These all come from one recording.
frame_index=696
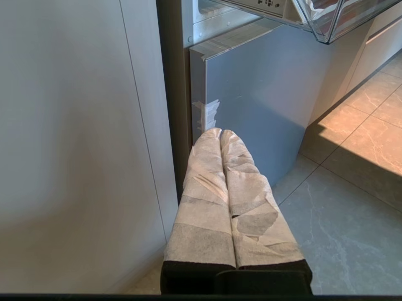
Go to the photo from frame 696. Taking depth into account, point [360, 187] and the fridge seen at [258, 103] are 84.0 cm apart.
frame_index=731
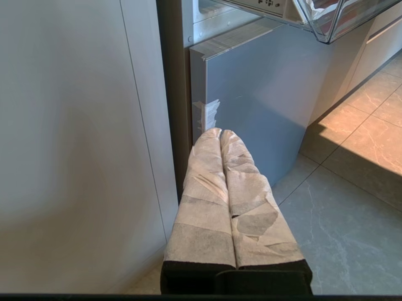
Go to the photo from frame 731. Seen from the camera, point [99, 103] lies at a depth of 46.1 cm.
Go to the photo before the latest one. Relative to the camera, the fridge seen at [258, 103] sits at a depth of 71.4 cm.
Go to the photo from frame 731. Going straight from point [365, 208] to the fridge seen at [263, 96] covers 80.8 cm.
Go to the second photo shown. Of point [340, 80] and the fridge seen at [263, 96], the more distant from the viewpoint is point [340, 80].
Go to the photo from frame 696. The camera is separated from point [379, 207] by 117.3 cm.
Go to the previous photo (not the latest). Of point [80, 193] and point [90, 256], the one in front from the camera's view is point [80, 193].
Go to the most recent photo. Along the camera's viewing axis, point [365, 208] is 116.9 cm out.
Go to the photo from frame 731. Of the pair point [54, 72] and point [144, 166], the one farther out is point [144, 166].
